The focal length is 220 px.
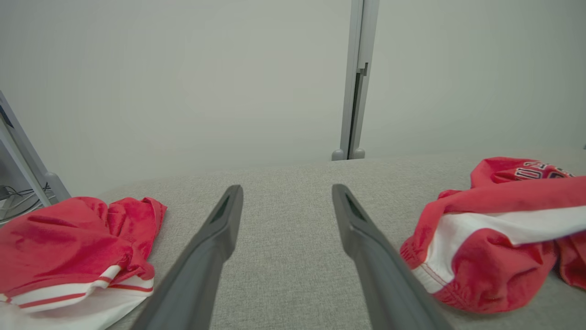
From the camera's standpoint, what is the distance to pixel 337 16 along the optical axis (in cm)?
56.3

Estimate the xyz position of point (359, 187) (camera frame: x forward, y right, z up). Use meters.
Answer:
(0.336, 0.100, -0.018)

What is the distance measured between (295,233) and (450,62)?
0.717 m

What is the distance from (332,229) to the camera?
10.31 inches

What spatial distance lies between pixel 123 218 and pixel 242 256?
6.34 inches

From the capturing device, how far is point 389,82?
657mm

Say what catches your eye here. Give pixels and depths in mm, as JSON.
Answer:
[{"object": "garment", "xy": [495, 247], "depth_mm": 155}]

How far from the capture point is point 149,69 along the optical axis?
0.580 meters

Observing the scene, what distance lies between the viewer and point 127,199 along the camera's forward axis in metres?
0.304

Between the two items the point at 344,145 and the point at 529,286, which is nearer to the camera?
the point at 529,286

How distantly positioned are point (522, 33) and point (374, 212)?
798mm

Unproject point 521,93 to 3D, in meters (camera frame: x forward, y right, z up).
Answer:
(0.700, 0.754, 0.272)

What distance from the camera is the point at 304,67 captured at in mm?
618

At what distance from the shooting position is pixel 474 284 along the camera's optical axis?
0.508 ft

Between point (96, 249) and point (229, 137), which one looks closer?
point (96, 249)

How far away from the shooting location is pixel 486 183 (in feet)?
0.785

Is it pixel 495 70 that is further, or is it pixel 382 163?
pixel 495 70

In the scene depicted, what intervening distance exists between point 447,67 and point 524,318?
69.9 cm
